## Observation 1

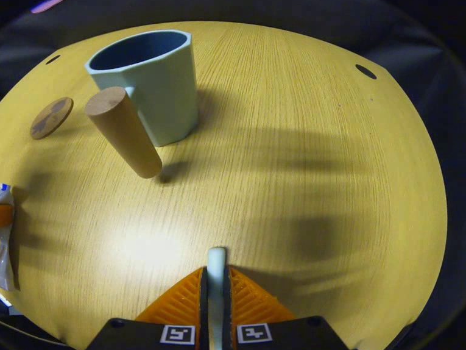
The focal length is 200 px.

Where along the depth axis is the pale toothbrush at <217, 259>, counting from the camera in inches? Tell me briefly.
Roughly 5in from the viewpoint.
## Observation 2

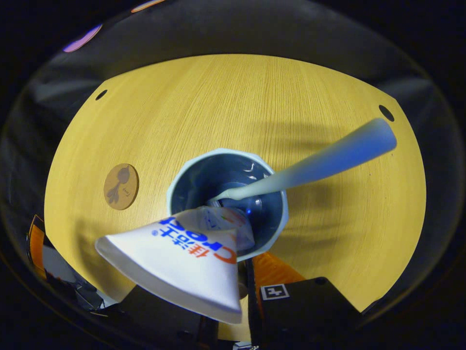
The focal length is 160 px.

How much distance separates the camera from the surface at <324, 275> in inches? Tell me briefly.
Around 6in.
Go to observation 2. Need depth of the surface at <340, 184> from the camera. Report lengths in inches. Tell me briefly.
Roughly 7in from the viewpoint.
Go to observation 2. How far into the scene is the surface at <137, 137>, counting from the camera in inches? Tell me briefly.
Somewhere near 9in.
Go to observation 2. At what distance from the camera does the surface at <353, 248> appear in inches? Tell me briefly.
It's about 6in away.
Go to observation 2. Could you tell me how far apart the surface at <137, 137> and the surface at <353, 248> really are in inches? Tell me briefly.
Estimated: 16in.
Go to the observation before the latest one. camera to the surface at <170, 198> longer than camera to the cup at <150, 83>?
yes
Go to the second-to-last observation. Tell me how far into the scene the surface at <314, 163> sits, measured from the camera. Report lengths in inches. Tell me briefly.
The surface at <314, 163> sits about 7in away.
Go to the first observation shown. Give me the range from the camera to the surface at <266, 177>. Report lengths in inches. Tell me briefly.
I'd estimate 7in.
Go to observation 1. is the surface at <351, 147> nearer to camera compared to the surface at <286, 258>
no
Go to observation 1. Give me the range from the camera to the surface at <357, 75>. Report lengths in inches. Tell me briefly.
Estimated at 11in.
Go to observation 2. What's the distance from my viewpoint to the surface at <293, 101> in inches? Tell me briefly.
I'd estimate 9in.
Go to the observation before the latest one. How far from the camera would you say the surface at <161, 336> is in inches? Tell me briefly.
Approximately 2in.
